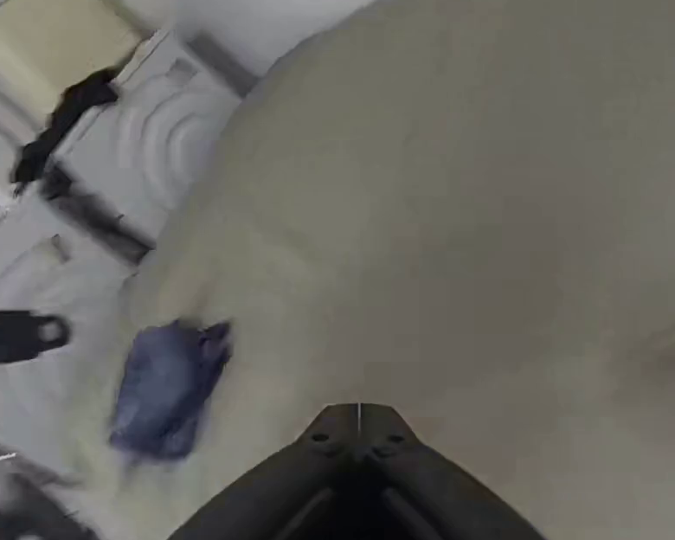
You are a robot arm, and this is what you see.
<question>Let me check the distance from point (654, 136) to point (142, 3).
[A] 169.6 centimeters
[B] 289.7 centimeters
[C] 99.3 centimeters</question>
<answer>A</answer>
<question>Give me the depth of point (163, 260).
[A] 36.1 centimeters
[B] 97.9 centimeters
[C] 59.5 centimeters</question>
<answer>B</answer>
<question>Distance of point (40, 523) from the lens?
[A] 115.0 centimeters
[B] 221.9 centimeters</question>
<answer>A</answer>
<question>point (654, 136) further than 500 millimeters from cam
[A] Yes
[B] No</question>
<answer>B</answer>
